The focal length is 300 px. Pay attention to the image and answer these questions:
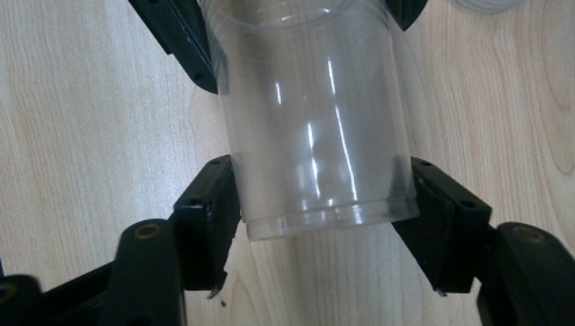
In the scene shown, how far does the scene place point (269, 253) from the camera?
179mm

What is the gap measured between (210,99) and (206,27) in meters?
0.090

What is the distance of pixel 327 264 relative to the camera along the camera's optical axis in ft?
0.597

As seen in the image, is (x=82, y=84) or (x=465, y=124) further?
(x=465, y=124)

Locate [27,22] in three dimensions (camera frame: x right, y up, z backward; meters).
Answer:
(-0.141, 0.076, -0.160)

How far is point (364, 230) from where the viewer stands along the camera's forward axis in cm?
18.3

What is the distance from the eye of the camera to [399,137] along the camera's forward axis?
0.265 ft

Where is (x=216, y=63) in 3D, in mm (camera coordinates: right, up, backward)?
(-20, 28, -84)

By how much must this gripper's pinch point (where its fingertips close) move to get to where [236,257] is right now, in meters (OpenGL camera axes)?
(-0.039, -0.051, -0.065)

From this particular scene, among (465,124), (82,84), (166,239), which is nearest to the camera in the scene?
(166,239)

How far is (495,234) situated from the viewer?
6.6 centimetres

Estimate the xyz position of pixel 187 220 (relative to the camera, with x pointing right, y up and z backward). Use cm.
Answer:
(-2.3, -1.4, -6.9)

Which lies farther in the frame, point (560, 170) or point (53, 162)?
point (560, 170)

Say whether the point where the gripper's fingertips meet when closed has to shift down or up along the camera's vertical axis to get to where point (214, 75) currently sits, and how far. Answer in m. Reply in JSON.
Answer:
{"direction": "up", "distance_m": 0.032}

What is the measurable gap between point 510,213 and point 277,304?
0.530ft

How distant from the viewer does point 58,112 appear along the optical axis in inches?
6.46

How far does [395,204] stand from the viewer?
77 mm

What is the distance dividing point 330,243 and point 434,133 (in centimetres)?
9.4

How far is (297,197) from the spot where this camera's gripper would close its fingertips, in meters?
0.038

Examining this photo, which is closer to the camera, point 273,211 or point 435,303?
point 273,211

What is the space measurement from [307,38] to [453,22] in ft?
0.501

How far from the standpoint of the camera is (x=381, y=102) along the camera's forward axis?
78mm

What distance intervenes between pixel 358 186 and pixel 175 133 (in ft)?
0.421

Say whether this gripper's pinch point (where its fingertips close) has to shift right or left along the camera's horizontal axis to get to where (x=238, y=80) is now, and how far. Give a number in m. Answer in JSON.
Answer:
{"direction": "left", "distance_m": 0.022}

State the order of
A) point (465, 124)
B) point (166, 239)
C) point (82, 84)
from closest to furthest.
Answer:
point (166, 239)
point (82, 84)
point (465, 124)

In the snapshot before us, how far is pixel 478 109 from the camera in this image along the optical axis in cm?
18.4

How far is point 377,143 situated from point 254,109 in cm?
3.4
